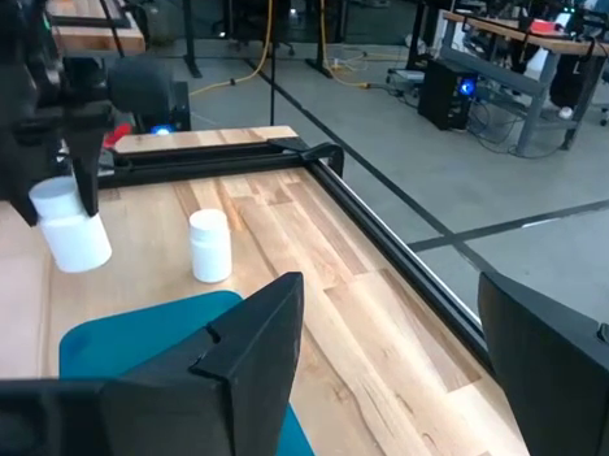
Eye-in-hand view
Distance from the claw tips to the bottle is estimated at 31.9 cm.
